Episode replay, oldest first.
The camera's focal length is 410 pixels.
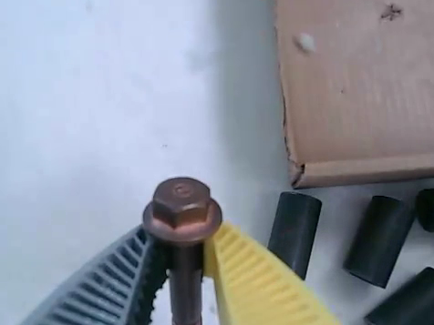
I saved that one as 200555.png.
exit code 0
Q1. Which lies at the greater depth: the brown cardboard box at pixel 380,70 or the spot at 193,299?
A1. brown cardboard box at pixel 380,70

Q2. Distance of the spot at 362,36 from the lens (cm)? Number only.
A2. 22.2

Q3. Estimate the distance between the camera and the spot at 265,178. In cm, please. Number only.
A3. 21.3

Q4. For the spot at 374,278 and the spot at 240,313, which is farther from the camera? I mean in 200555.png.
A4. spot at 374,278

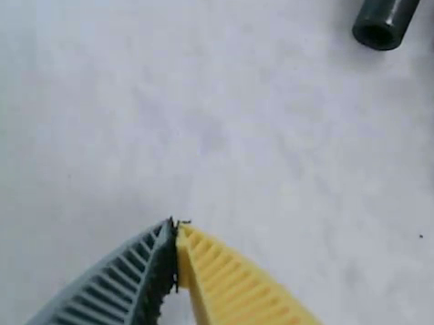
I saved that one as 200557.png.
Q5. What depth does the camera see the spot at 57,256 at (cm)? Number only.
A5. 21.1

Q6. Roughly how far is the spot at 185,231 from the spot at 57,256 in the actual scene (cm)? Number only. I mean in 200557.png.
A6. 11.4

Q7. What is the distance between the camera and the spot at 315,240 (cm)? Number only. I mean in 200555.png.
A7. 20.1

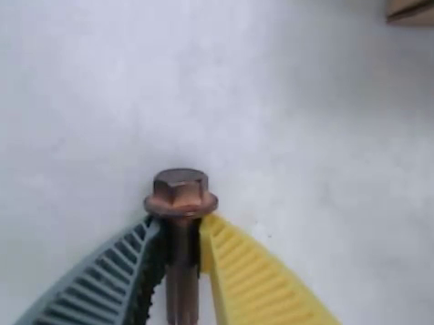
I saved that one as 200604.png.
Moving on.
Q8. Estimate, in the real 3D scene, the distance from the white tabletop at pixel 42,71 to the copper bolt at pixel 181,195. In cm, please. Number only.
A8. 6.5

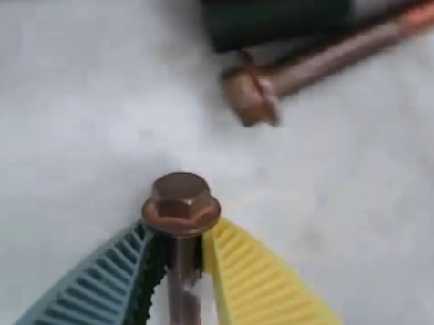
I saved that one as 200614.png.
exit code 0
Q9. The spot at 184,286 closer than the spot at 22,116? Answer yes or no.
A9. yes

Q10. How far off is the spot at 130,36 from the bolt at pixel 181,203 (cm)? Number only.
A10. 6.8

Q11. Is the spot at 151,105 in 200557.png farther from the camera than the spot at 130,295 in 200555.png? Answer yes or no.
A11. yes

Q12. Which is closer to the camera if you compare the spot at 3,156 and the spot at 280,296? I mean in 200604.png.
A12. spot at 280,296

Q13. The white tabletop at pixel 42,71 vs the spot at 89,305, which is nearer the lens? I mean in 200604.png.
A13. spot at 89,305

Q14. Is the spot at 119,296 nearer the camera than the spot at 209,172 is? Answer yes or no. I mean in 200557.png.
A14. yes

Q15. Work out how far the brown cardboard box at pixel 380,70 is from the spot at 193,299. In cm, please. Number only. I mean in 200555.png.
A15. 15.4

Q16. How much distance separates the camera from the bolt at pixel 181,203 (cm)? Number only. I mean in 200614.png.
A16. 11.4

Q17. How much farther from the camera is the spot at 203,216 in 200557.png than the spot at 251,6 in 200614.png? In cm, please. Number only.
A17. 8.6

